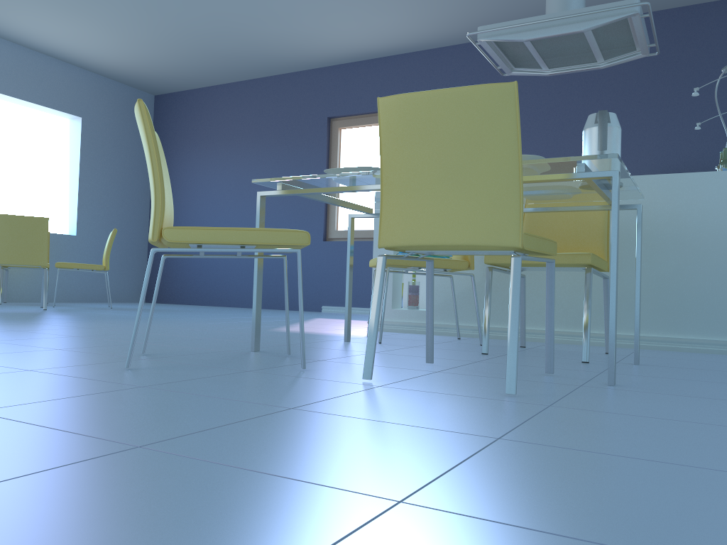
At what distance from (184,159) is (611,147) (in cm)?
612

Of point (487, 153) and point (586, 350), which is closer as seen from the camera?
point (487, 153)

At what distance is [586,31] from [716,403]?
2.30m

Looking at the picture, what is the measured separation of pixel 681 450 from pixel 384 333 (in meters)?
2.48

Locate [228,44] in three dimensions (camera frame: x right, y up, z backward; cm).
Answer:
(-127, 215, -592)

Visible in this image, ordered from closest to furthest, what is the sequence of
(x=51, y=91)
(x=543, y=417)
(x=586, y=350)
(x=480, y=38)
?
(x=543, y=417) → (x=586, y=350) → (x=480, y=38) → (x=51, y=91)

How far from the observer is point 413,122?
1.51 m

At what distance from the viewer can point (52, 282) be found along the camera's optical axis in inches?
254

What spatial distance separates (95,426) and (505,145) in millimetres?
1016

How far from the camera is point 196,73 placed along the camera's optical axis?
676cm

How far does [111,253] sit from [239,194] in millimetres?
1621

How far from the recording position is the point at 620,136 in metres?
1.99

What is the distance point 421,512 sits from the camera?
2.07 ft

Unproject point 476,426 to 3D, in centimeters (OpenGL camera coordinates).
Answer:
(19, -26, -105)

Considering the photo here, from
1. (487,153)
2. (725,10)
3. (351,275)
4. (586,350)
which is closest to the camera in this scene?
(487,153)

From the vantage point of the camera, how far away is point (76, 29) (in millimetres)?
5687

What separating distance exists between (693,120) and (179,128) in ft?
17.6

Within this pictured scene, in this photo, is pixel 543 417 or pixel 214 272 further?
pixel 214 272

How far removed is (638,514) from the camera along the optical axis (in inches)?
25.4

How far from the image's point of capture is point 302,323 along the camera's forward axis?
5.56 feet

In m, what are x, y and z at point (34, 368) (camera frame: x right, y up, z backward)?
(-0.82, -0.24, -1.57)

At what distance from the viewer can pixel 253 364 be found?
1806mm

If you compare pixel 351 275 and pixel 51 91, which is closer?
pixel 351 275
